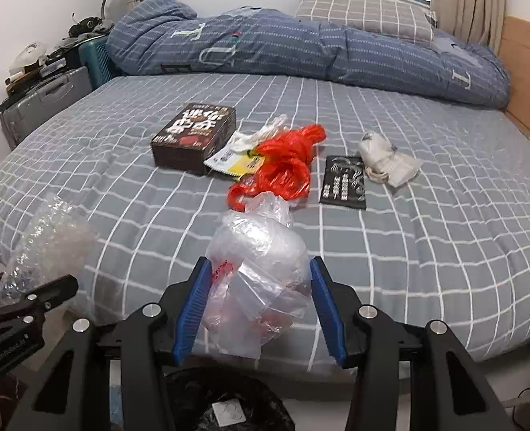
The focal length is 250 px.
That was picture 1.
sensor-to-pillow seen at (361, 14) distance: 71.3cm
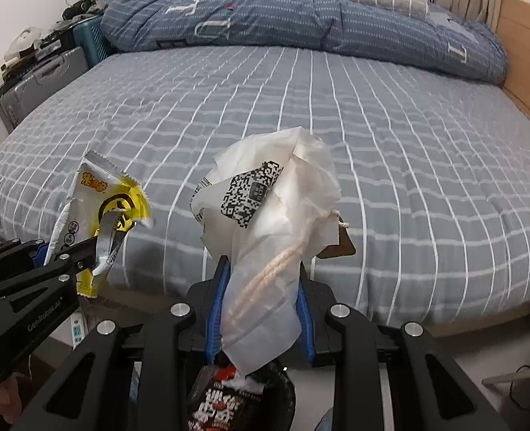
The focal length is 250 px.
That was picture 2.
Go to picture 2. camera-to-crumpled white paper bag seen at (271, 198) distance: 9.7cm
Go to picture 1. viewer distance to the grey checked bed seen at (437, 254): 23.9cm
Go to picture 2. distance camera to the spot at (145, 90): 47.9cm
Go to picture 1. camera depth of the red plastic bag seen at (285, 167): 30.8cm
